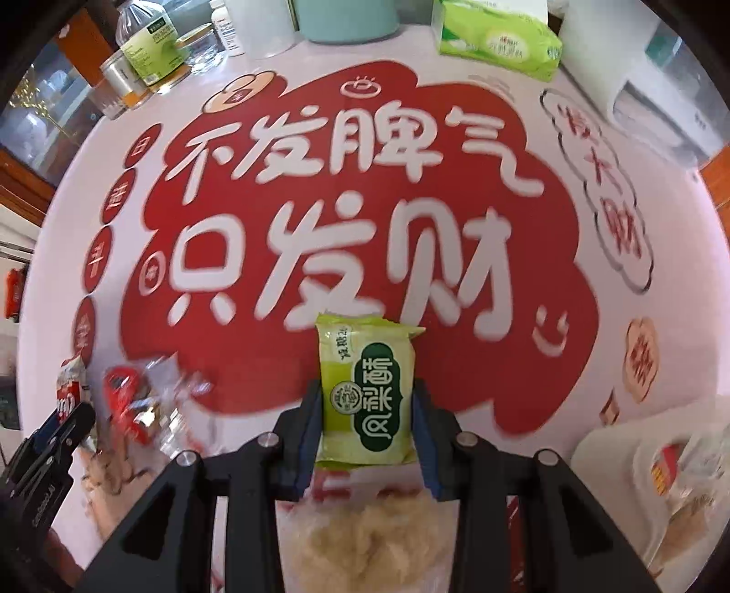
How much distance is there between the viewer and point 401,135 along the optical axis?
14.5cm

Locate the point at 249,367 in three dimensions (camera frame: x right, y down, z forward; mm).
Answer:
(-55, 25, 123)

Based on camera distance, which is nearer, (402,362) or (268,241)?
(402,362)

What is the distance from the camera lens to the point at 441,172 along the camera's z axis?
5.45 inches

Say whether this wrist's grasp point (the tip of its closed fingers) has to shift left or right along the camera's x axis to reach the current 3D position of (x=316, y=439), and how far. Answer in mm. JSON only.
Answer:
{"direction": "left", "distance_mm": 19}

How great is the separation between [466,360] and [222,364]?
11.6 cm

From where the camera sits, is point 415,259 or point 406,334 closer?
point 406,334

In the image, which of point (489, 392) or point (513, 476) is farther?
point (489, 392)

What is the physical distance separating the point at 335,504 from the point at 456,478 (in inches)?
2.94

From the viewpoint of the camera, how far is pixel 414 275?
128mm

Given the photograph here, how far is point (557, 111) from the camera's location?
0.150 meters

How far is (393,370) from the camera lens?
0.102 metres

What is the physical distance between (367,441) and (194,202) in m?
0.168

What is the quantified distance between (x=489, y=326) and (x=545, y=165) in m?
0.124

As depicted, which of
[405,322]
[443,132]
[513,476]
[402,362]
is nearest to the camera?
[513,476]

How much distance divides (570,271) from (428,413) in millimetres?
116

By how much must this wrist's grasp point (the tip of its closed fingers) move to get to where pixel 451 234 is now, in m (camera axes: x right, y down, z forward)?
(0.042, -0.076, 0.002)

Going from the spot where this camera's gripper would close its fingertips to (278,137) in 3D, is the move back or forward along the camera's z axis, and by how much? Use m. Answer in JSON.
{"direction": "forward", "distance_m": 0.020}

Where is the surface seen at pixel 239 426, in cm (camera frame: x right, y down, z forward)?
(-6.2, 5.5, 11.8)

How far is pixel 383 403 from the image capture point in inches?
3.95

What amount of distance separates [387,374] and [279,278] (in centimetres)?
7.0

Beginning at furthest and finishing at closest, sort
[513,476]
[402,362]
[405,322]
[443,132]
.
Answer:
1. [443,132]
2. [405,322]
3. [402,362]
4. [513,476]

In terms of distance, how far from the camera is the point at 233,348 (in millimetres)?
125

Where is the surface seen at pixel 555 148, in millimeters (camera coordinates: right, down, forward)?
(139, -121, 142)

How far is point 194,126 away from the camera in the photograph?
0.160m

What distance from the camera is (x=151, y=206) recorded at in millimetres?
146

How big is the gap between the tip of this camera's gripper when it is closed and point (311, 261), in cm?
6.8
